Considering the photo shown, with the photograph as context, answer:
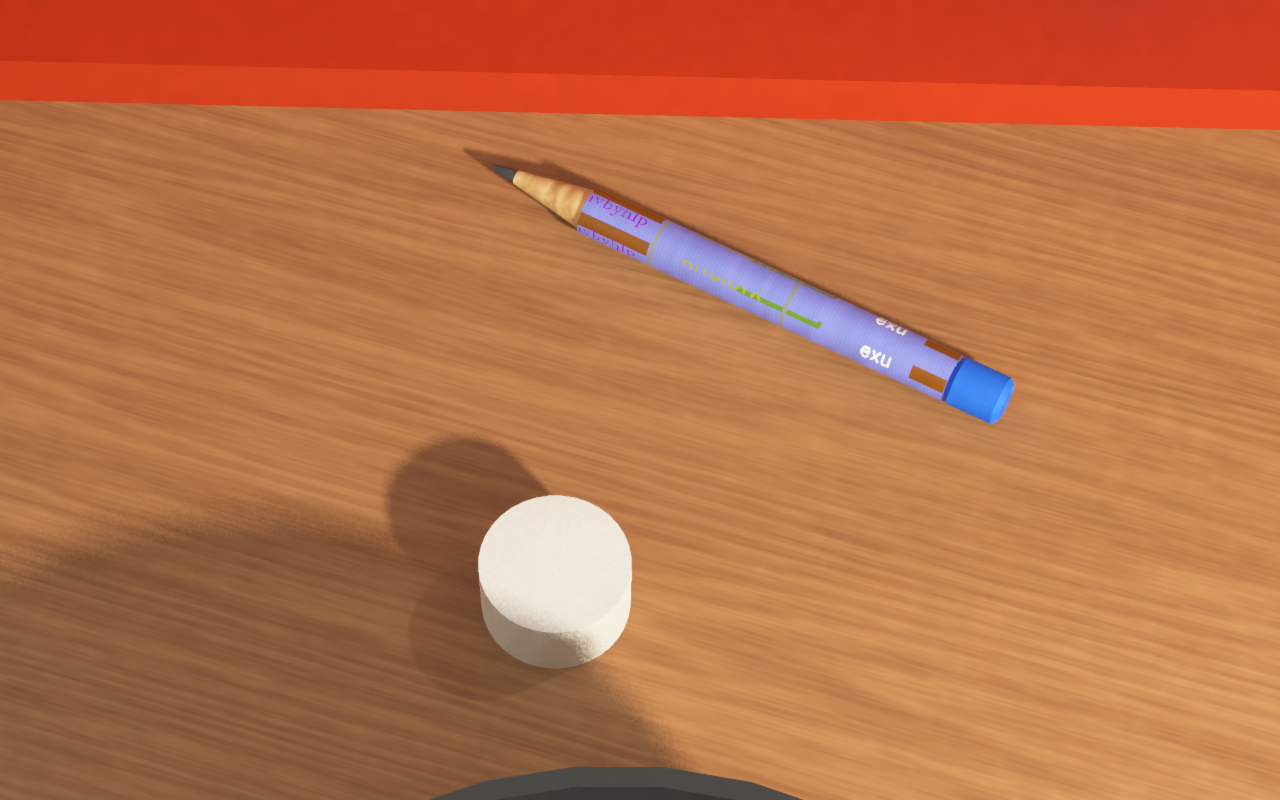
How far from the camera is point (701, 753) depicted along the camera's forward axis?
0.42m

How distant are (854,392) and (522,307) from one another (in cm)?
6.1

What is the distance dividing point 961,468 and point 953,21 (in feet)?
0.29

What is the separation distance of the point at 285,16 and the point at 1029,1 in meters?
0.14

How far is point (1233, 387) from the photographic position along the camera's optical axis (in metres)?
0.45

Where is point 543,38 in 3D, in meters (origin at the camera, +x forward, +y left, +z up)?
(0.475, 0.018, 0.066)

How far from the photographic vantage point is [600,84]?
0.47 metres

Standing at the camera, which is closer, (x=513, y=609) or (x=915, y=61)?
(x=513, y=609)

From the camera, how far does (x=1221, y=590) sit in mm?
433

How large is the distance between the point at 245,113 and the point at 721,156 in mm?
89

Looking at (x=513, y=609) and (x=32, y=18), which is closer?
(x=513, y=609)

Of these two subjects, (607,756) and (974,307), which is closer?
(607,756)

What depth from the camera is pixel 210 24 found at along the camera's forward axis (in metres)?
0.47

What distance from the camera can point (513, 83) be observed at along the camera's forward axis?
1.553 ft

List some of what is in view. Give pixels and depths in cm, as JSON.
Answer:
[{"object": "pen", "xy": [774, 296], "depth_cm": 45.2}]

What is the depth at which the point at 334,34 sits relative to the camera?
47.5cm

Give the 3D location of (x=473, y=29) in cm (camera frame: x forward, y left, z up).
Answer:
(47.6, 3.1, 6.8)

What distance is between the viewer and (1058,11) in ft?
1.57
